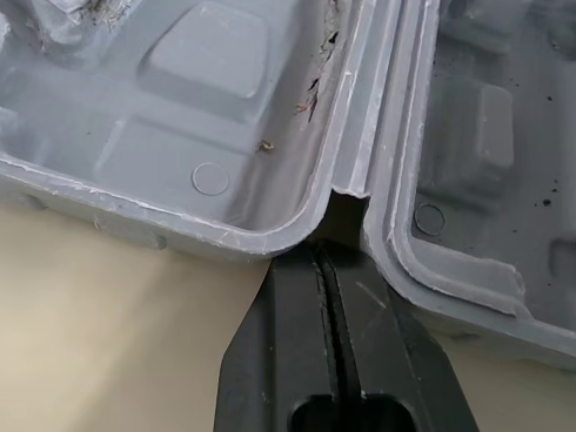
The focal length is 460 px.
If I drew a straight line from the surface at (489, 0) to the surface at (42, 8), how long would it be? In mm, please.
Just about 116 mm.
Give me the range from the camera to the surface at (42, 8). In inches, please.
Estimated at 4.0 in.
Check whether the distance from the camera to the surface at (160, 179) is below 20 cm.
Yes.
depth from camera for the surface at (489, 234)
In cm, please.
The depth is 11.3 cm.
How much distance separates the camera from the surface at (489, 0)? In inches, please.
The depth is 5.1 in.
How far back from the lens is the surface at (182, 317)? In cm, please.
About 9.9 cm.
